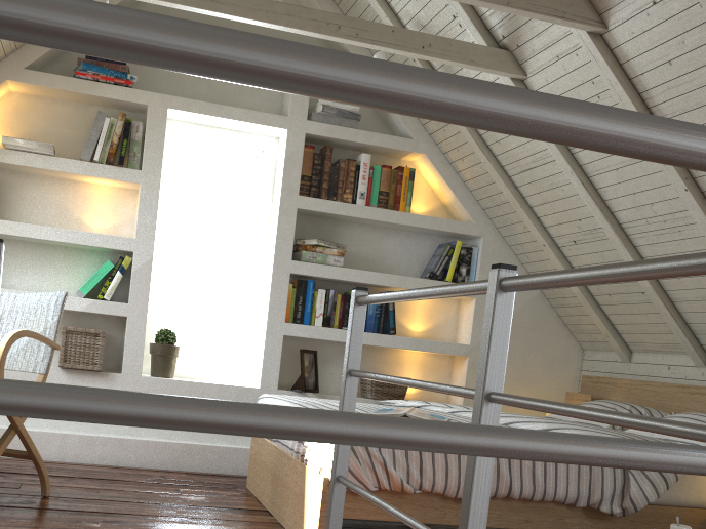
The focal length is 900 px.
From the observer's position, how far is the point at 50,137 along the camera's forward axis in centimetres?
462

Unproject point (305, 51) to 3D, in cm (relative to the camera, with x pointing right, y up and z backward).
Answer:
(-2, 10, -44)

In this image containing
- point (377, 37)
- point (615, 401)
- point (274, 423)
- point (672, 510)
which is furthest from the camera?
point (615, 401)

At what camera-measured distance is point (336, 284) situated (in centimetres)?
497

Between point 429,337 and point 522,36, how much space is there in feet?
6.23

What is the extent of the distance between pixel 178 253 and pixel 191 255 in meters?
0.07

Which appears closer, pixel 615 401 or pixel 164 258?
pixel 615 401

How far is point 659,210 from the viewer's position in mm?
3701

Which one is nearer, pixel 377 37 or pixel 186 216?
pixel 377 37

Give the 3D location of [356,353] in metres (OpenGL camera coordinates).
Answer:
(0.01, -0.21, -2.09)

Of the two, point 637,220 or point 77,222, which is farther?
point 77,222

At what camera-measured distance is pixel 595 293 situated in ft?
15.0

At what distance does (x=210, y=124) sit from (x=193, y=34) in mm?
4479

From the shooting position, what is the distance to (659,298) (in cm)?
404

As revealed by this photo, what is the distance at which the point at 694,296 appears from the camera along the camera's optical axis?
388cm

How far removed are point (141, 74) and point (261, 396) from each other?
5.89ft

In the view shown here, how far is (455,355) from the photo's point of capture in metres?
4.92

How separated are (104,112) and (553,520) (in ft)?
9.97

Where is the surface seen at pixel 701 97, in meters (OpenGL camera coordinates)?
(1.14, 0.54, -3.12)

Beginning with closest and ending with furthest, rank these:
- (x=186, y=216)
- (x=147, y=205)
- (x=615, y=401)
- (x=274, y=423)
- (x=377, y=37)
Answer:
(x=274, y=423), (x=377, y=37), (x=615, y=401), (x=147, y=205), (x=186, y=216)

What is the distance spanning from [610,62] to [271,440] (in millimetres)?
1929

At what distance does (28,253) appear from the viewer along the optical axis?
4.54m

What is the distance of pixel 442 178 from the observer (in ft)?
16.3
